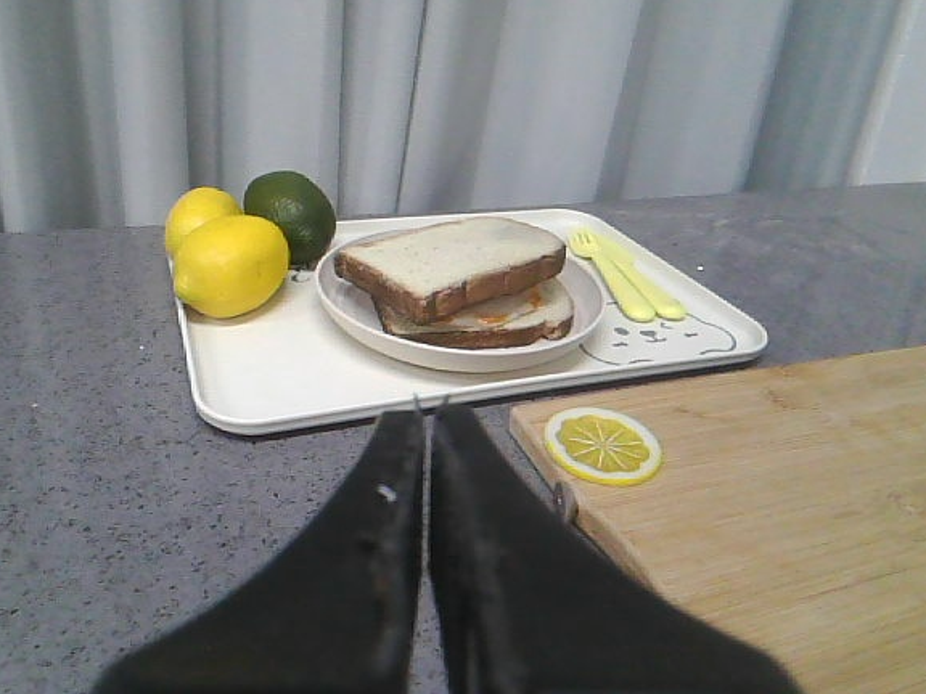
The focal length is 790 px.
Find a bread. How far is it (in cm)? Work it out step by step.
Position in the image: (428, 272)
Edge pixels: (360, 288), (563, 246)
Size in pixels = √((563 − 360)² + (288 − 246)²) = 207 px
Real size ≈ 13.8 cm
Depth = focal length × real size / size in pixels = 790 × 13.8 / 207 = 52.7 cm
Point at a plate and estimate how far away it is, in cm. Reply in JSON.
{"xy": [589, 296], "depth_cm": 55.0}
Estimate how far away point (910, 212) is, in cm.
82.6
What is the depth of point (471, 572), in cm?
8.1
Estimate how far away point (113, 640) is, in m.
0.30
